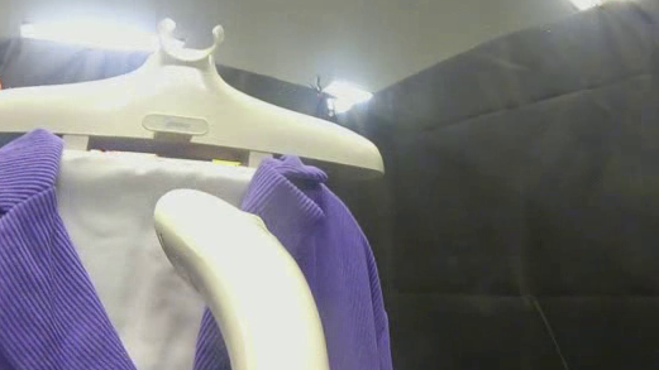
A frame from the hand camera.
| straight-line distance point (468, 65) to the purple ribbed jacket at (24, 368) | 94 centimetres |
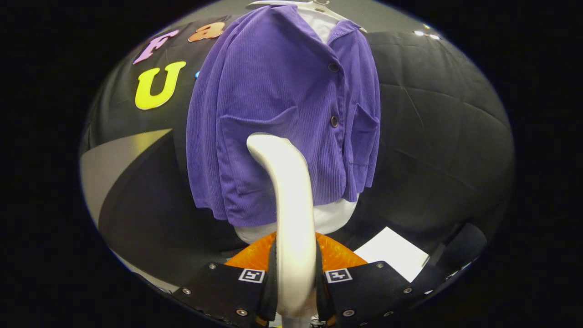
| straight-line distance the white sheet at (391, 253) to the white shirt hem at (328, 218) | 55 centimetres |
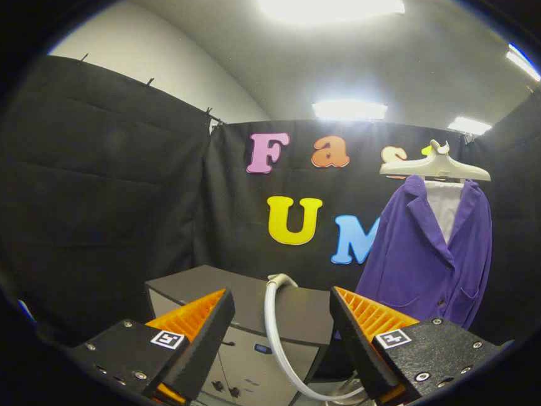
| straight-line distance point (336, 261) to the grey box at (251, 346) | 77 centimetres |
